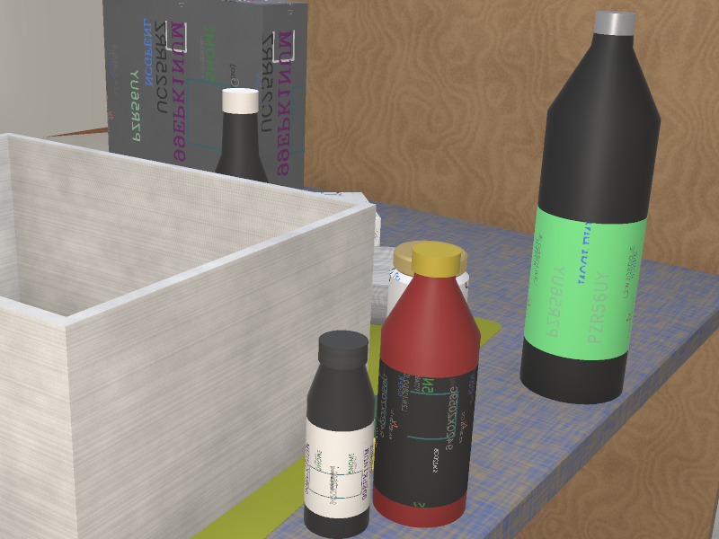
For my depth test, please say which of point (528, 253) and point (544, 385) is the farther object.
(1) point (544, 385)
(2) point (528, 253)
2
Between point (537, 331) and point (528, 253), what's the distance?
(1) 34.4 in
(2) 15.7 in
2
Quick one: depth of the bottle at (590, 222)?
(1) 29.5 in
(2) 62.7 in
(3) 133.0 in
1
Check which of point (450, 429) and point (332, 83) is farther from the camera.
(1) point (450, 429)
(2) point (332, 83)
2
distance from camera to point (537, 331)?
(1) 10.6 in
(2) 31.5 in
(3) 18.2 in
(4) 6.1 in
2
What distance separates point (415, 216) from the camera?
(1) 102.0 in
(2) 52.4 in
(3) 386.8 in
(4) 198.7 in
2
